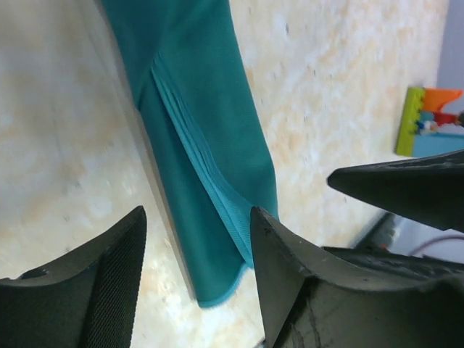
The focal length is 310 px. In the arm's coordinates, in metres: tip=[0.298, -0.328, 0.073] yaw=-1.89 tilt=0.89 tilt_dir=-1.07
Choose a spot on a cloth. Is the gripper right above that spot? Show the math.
Cloth: at (175, 36)
Going straight down, the gripper lands at: (137, 186)
Offset right in the picture ≈ 0.018 m
Offset up in the picture ≈ 0.085 m
Picture right, in the arm's axes = (cos(yaw), sin(yaw)) = (cos(-1.89), sin(-1.89)) = (-0.314, -0.949)
Picture up, in the arm's axes = (-sin(yaw), cos(yaw)) = (0.949, -0.314)
Move = offset right × picture right + offset up × picture up = 0.018 × (-0.314, -0.949) + 0.085 × (0.949, -0.314) = (0.075, -0.044) m
New position = tip + move = (0.298, -0.328) + (0.075, -0.044) = (0.373, -0.372) m
Distance to move = √(0.075² + (-0.044)²) = 0.087 m
Lined up (within 0.02 m)? 0.087 ≥ 0.02, so no
